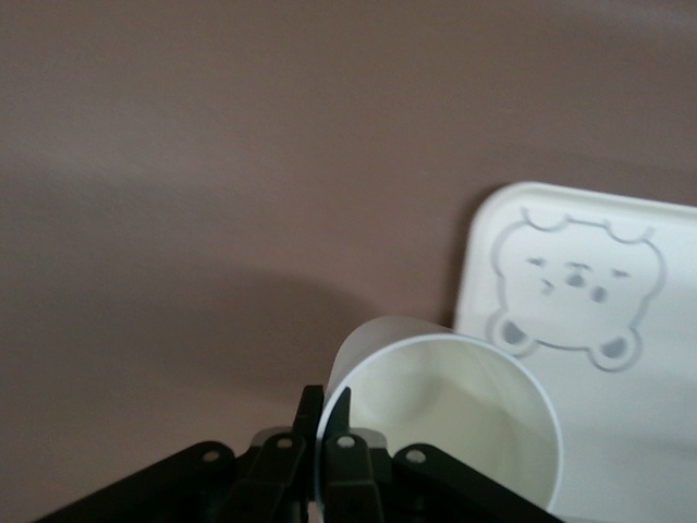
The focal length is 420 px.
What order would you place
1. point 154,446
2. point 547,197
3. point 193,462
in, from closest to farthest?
1. point 193,462
2. point 547,197
3. point 154,446

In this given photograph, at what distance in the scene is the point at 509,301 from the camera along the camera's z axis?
252mm

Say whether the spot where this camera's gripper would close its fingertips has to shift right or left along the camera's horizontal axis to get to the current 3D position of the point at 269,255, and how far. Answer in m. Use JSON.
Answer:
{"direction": "left", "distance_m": 0.039}

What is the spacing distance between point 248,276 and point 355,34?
15.4cm

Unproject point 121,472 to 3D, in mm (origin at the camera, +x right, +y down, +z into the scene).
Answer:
(-147, 131, 266)

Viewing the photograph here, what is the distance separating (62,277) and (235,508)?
0.758 ft

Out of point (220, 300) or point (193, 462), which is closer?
point (193, 462)

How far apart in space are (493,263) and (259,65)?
0.179 m

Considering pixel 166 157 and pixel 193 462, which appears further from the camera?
pixel 166 157

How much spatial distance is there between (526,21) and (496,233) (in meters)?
0.123

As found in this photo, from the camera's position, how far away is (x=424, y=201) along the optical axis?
25.0 centimetres

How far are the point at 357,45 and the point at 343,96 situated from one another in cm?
3.0

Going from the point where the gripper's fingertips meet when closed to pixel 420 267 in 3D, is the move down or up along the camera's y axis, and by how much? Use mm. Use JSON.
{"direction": "up", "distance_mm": 61}

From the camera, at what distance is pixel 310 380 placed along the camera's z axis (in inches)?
10.23

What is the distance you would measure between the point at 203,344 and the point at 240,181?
0.102m

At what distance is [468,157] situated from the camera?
0.248m

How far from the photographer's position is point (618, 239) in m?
0.248

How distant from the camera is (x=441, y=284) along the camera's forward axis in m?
0.254

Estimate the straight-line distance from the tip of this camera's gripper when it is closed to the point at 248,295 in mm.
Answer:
114

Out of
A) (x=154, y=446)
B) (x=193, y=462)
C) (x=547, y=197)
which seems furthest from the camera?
(x=154, y=446)

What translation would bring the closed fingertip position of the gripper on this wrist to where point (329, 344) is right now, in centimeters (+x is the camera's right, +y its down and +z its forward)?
(-0.3, -1.4, 9.4)

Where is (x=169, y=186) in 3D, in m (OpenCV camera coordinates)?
(-0.109, -0.047, 0.250)

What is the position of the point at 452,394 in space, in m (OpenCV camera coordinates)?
(0.048, 0.062, 0.202)

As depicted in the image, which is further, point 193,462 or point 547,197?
point 547,197

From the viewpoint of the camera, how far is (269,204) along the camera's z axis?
251 mm

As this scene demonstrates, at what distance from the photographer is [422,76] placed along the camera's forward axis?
9.60 inches

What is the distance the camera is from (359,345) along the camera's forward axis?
0.169 m
